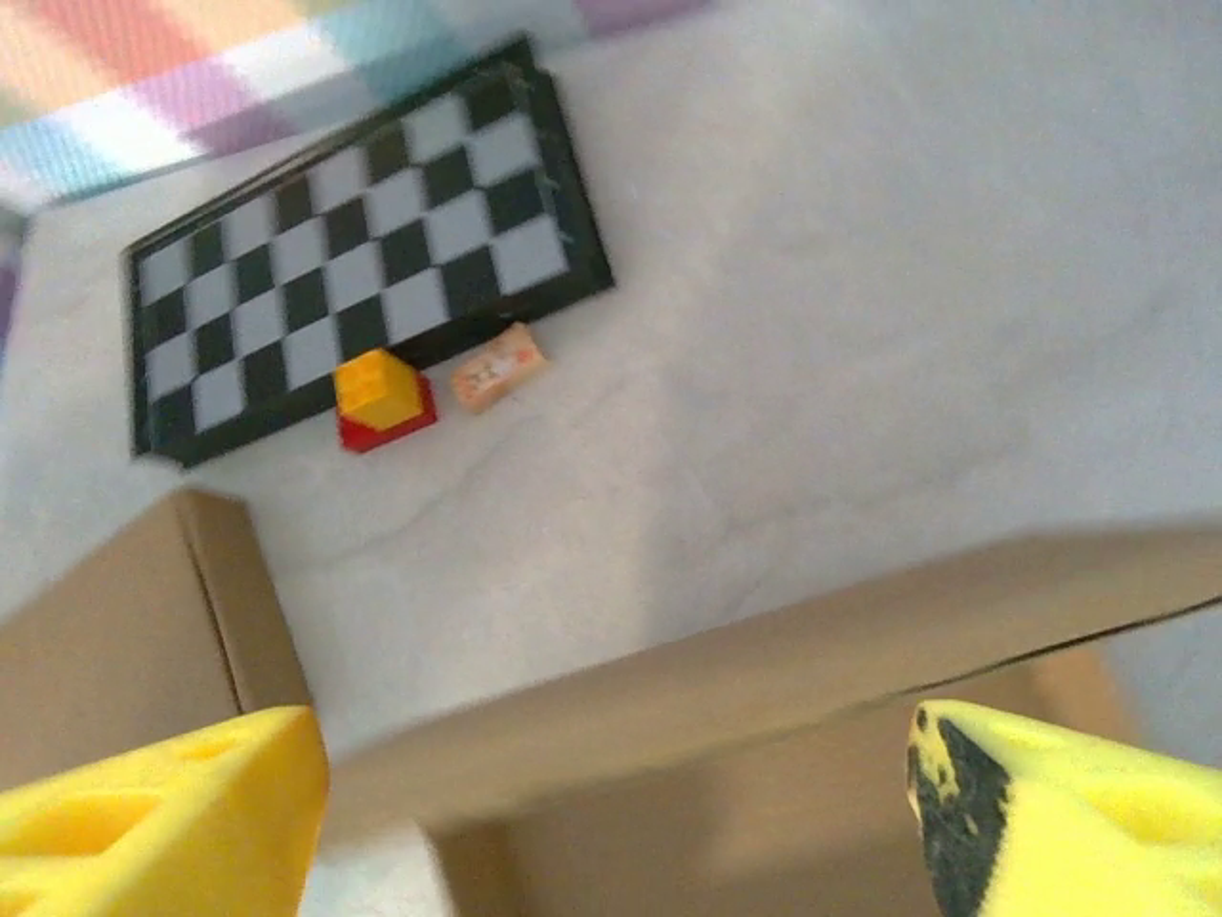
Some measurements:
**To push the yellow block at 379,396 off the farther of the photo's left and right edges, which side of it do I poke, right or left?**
left

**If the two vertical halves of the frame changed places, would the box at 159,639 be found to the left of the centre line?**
no

